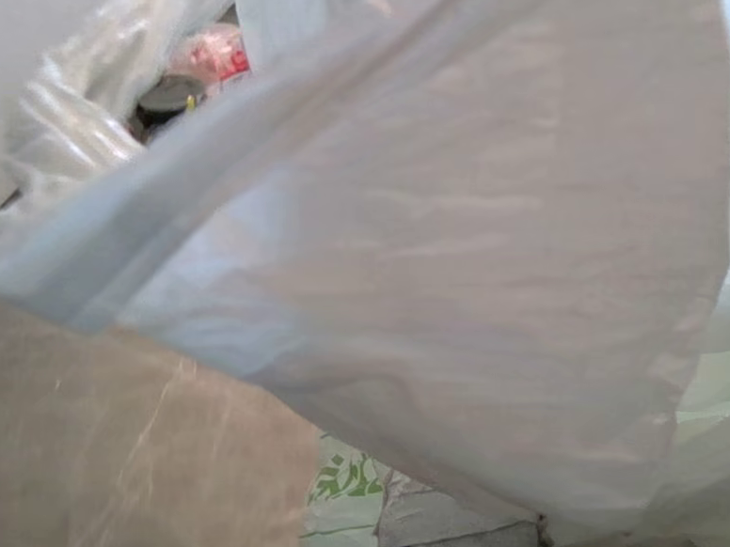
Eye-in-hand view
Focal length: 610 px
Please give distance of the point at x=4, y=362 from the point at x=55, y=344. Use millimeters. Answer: Around 72 mm.
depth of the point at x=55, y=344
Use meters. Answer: Around 1.03 m.
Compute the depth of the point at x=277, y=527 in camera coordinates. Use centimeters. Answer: Around 76 cm.
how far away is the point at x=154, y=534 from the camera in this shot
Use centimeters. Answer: Around 78 cm.
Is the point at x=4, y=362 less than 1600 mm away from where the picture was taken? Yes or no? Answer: Yes.
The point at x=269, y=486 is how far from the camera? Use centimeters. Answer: Around 80 cm.
